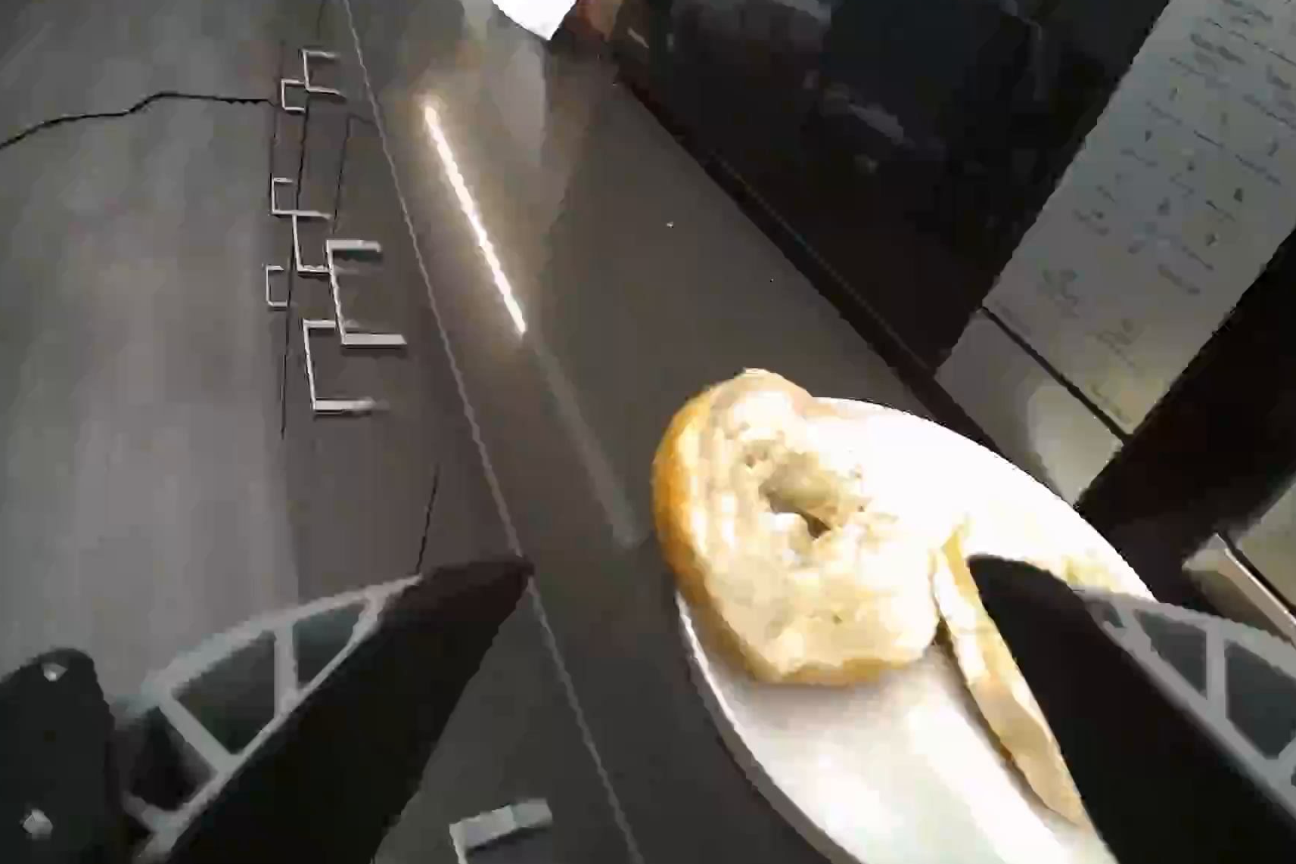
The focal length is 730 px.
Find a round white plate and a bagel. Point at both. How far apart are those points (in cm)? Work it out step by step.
Round white plate: at (889, 774), depth ≈ 17.0 cm
Bagel: at (801, 576), depth ≈ 18.5 cm
Offset in the image plane ≈ 5.0 cm
Depth offset = 18.5 − 17.0 = 1.5 cm
Distance = √(offset in the image plane² + depth offset²) = √(5.0² + 1.5²) = 5.2 cm
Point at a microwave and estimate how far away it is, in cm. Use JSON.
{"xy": [1111, 39], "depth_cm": 26.4}
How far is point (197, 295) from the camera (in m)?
1.417
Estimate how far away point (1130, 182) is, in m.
0.261
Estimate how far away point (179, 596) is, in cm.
94.6
